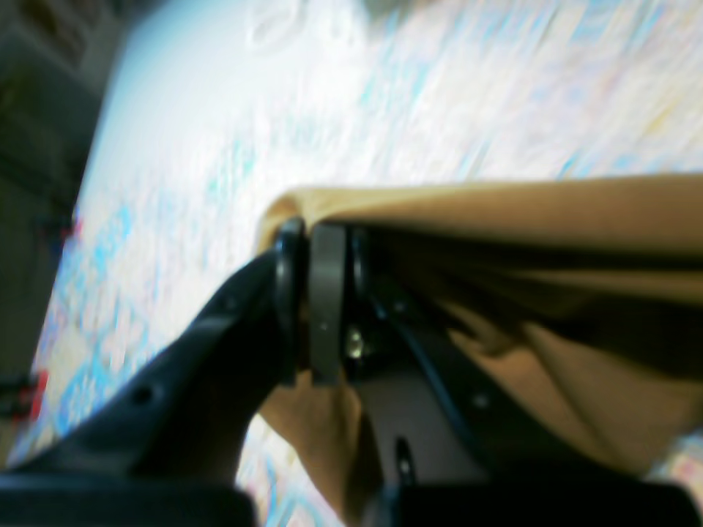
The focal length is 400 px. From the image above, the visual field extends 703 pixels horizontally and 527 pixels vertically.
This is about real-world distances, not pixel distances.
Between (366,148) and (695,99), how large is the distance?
0.905 feet

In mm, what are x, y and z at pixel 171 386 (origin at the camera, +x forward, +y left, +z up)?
(61, 29, -19)

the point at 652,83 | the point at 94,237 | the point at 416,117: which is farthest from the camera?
the point at 94,237

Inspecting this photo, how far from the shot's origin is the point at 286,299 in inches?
3.57

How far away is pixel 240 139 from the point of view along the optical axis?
59.1 cm

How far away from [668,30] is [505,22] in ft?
0.48

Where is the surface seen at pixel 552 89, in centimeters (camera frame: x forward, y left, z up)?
(36.6, -17.7, 15.4)

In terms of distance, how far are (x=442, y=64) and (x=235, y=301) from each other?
44.9 cm

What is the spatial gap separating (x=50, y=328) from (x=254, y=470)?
0.49 meters

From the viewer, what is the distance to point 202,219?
0.55 meters

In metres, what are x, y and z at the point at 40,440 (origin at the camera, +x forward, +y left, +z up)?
(0.496, 0.417, -0.238)

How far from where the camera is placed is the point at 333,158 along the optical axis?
471mm

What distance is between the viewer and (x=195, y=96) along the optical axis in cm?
74.0

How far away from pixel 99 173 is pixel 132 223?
26.4 centimetres

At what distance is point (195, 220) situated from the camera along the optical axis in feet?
1.81

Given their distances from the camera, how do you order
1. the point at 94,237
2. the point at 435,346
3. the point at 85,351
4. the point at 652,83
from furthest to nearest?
the point at 94,237, the point at 85,351, the point at 652,83, the point at 435,346

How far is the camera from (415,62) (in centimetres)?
47.3

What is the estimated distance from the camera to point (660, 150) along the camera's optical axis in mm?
297

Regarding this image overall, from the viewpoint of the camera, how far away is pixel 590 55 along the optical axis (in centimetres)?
36.2

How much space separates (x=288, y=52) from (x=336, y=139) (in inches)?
10.28

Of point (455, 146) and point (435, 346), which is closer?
point (435, 346)

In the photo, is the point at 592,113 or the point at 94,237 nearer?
the point at 592,113

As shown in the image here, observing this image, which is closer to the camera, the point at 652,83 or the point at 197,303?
the point at 652,83
